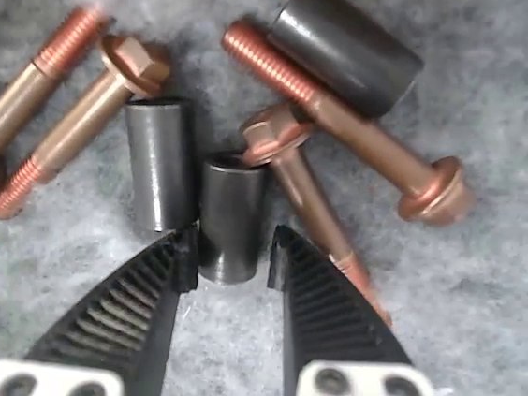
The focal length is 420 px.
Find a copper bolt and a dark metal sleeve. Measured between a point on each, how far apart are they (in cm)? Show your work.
Copper bolt: pixel (437, 198), depth ~ 10.4 cm
Dark metal sleeve: pixel (318, 28), depth ~ 9.9 cm
Offset across the image ~ 5.0 cm
Depth offset = 10.4 - 9.9 = 0.5 cm
Total distance = sqrt(offset across the image**2 + depth offset**2) = sqrt(5.0**2 + 0.5**2) = 5.0 cm
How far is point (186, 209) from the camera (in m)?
0.122
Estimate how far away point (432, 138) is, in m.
0.115
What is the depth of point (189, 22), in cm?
11.4
